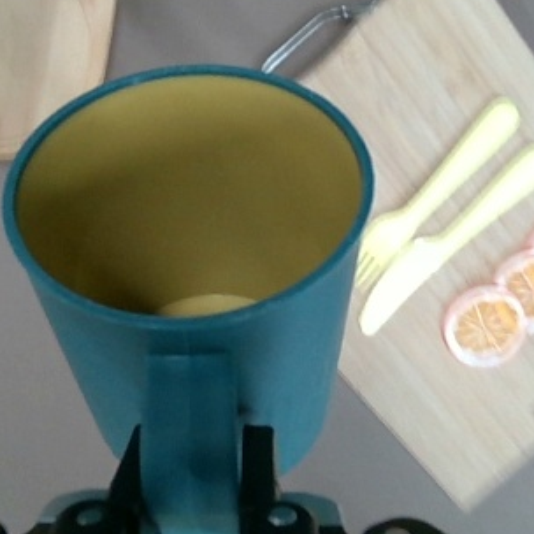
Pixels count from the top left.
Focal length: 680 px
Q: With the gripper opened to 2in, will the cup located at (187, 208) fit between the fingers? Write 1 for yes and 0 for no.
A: 0
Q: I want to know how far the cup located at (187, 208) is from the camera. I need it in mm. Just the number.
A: 206
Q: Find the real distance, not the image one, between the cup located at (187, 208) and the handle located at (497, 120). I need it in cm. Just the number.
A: 31.5
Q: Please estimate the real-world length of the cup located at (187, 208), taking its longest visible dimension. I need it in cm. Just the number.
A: 11.4
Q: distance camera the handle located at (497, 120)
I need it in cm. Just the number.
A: 45.2
